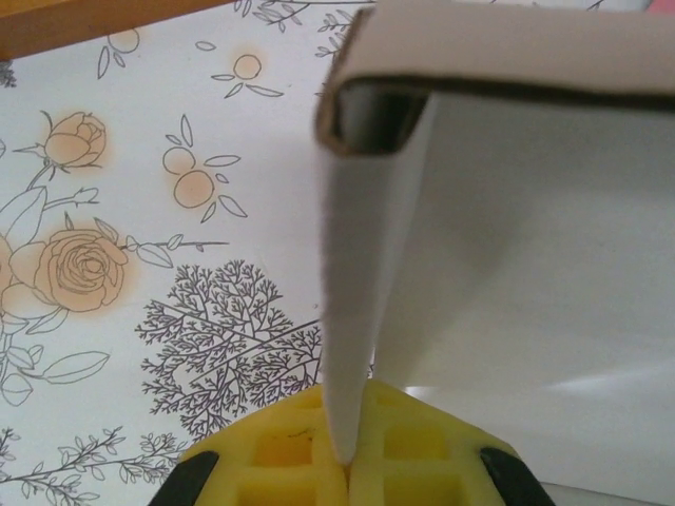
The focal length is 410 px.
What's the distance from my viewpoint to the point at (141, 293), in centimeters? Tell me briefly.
The point at (141, 293) is at a depth of 12.8cm.
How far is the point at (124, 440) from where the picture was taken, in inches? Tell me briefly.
The point at (124, 440) lies at roughly 5.1in from the camera.
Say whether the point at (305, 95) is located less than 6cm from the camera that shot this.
no
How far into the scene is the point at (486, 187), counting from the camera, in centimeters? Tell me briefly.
The point at (486, 187) has a depth from the camera of 10.0cm.
